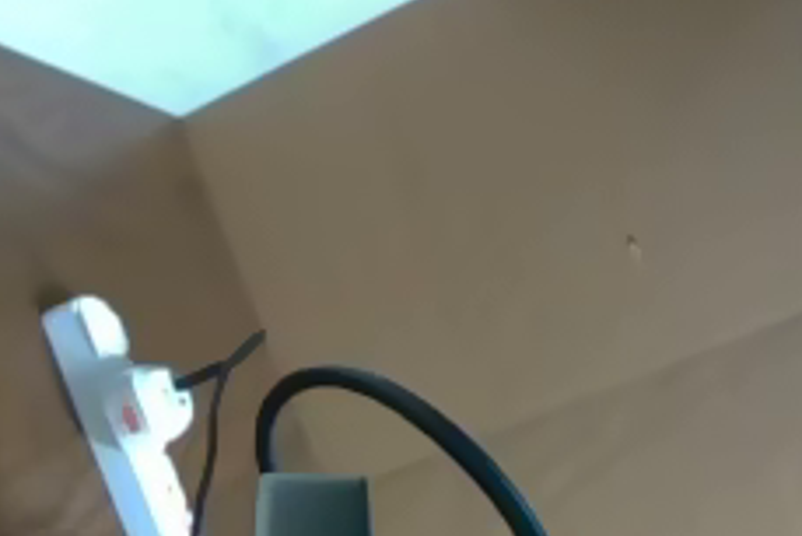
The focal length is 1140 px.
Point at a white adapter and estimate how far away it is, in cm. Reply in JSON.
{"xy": [134, 411], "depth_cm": 70.5}
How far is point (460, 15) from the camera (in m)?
1.073
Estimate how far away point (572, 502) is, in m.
1.058
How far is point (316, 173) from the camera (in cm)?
112.6
